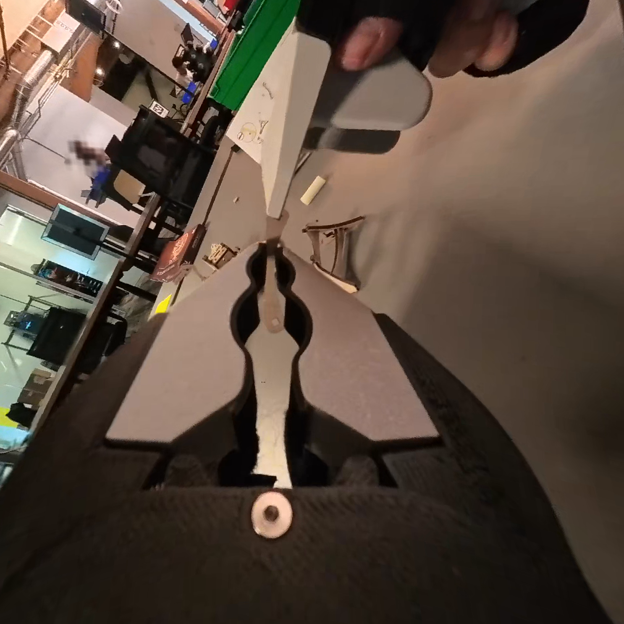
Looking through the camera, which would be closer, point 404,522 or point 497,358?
point 404,522

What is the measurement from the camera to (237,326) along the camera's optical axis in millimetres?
93

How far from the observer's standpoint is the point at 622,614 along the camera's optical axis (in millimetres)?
98

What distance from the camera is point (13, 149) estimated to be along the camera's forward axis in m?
4.32

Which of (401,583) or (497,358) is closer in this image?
(401,583)

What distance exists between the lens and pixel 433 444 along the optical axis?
0.07 m

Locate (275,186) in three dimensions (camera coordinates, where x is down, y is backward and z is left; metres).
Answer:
(-0.052, -0.134, 0.016)

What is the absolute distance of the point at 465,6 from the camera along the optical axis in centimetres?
13.0

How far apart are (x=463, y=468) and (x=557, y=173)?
0.459ft

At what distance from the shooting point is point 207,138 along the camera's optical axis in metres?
3.24

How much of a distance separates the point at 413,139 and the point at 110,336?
3.13 meters

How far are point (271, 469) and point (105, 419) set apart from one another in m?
0.17

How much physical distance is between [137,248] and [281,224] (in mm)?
2452

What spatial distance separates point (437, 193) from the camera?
0.20 metres

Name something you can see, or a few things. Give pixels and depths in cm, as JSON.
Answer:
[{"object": "paper sheet", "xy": [256, 126], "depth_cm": 42.6}, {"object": "green bin", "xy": [265, 25], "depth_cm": 44.4}, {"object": "thin wooden strip", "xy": [273, 311], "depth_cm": 15.0}]

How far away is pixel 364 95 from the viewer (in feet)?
0.41

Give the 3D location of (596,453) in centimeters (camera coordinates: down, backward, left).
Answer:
(3.9, -11.1, -8.1)

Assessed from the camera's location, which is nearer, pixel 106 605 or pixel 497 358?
pixel 106 605
